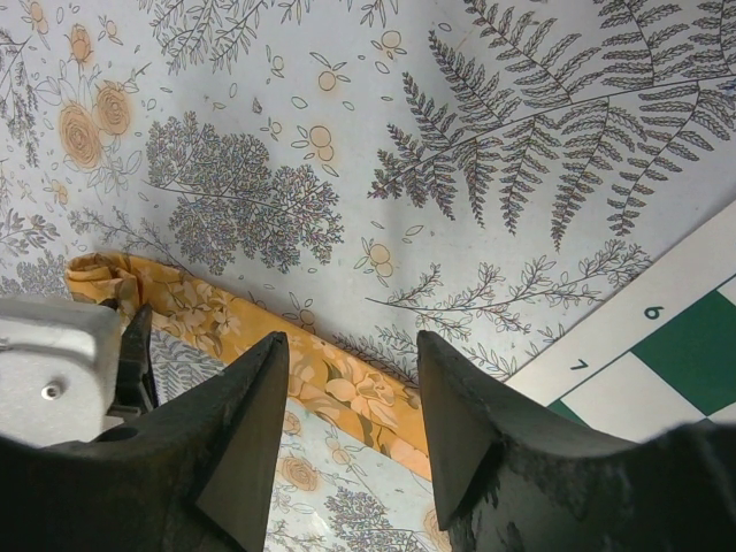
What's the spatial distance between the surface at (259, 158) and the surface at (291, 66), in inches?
~2 inches
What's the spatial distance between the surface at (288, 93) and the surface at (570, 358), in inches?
~7 inches
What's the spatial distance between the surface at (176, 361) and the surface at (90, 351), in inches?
~8 inches
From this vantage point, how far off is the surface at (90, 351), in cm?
~15 centimetres
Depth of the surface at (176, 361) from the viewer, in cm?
~34 centimetres
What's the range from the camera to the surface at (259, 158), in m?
~0.25 metres
